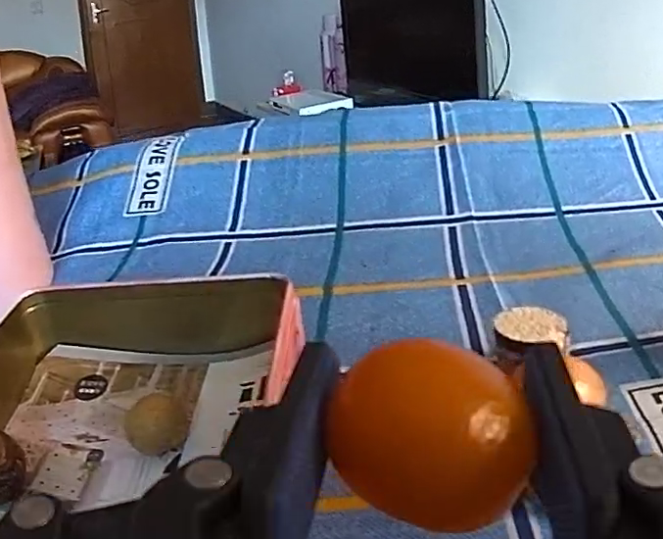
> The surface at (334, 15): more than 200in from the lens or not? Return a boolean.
false
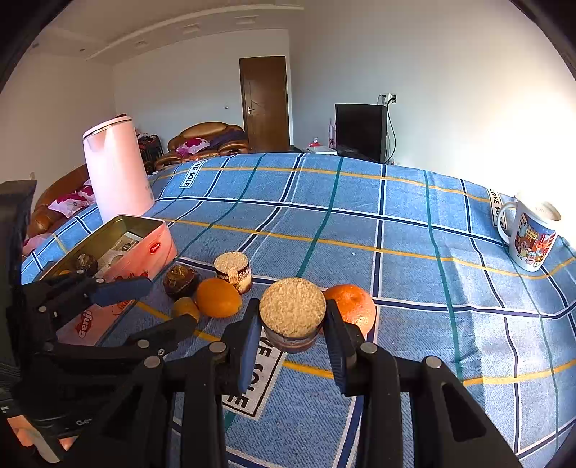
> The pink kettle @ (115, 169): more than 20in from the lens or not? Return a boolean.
false
